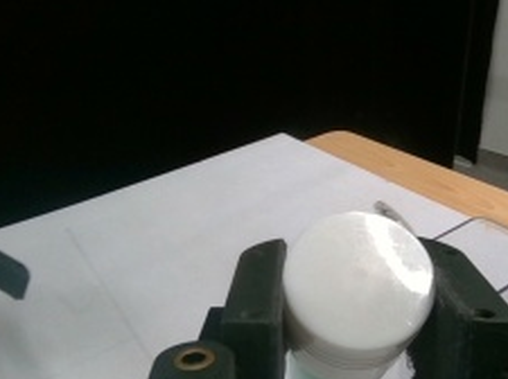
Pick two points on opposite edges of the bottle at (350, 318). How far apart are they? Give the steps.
True size ≈ 2.4 cm
Endpoints: (290, 322), (427, 313)
Apparent size = √((427 - 290)² + (322 - 313)²) = 137 px
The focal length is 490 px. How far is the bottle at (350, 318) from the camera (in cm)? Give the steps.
Depth = focal length × true size / apparent size = 490 × 2.4 / 137 = 8.6 cm
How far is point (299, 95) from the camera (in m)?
1.219
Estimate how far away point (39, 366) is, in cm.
33.6
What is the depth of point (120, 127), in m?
0.950
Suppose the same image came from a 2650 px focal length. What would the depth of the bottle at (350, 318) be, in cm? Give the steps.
Depth = focal length × true size / apparent size = 2650 × 2.4 / 137 = 46.4 cm
